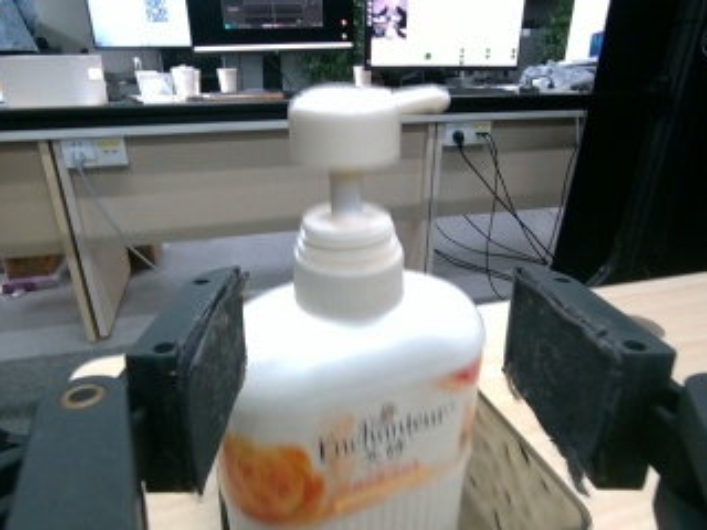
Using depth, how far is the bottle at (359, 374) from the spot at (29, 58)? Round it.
My estimate is 1.6 m.

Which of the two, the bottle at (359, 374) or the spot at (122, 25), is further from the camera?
The spot at (122, 25).

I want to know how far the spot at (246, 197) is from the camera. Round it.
I'd say 1.6 m.

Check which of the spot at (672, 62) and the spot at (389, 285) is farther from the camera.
The spot at (672, 62).

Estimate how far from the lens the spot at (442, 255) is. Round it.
2.1 m, roughly.

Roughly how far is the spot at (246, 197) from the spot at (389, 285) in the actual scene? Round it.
Around 1.5 m.

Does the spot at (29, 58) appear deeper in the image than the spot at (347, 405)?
Yep.

